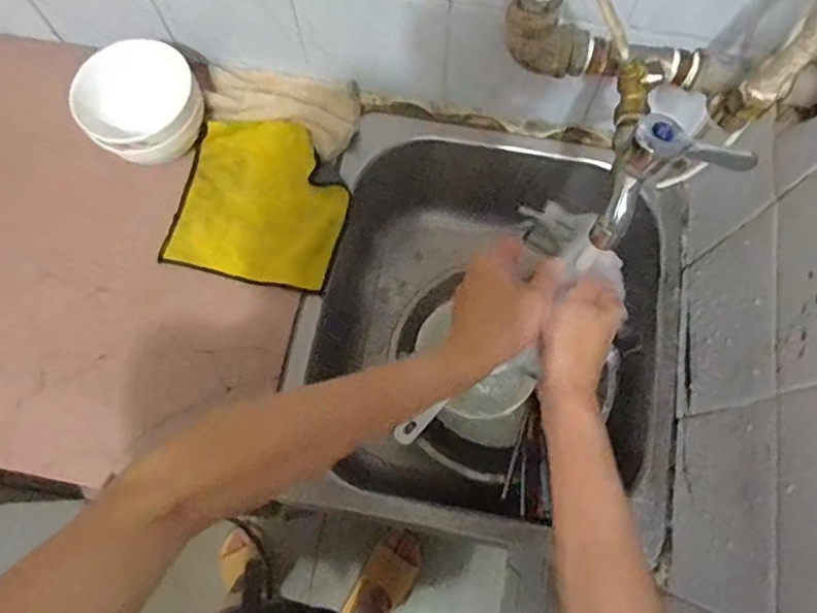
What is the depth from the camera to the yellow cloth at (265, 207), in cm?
59.8
